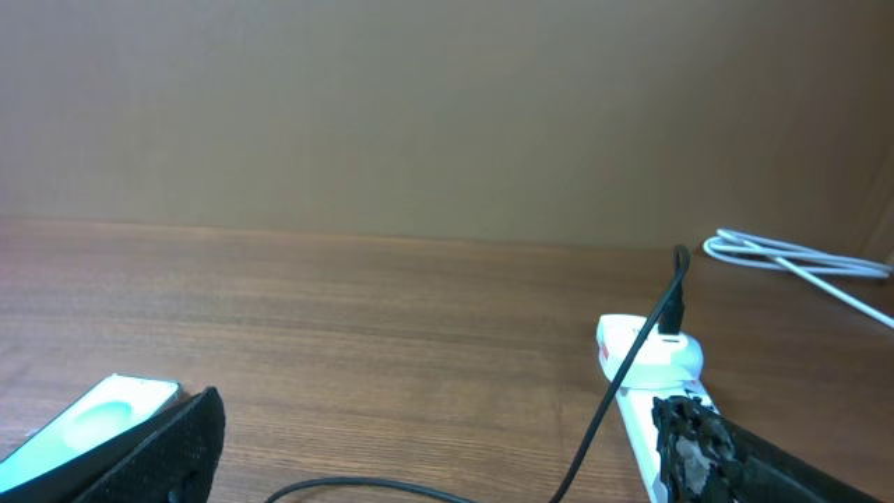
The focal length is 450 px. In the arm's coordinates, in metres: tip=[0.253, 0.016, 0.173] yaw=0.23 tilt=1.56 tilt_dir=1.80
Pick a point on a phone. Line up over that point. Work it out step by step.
Phone: at (126, 398)
Spot straight below the gripper: below the image
Error right in the image: about -0.236 m
Error up in the image: about 0.188 m
Image right, in the arm's axes = (cos(yaw), sin(yaw)) = (cos(0.23), sin(0.23)) = (0.974, 0.228)
Image up, in the arm's axes = (-sin(yaw), cos(yaw)) = (-0.228, 0.974)
Move = error right * image right + error up * image up = -0.236 * (0.974, 0.228) + 0.188 * (-0.228, 0.974) = (-0.273, 0.129) m
Goal = tip + move = (0.253, 0.016) + (-0.273, 0.129) = (-0.020, 0.145) m
Length of the move = sqrt((-0.273)^2 + 0.129^2) = 0.302 m
Lined up before the move (within 0.02 m)? 0.302 >= 0.02, so no
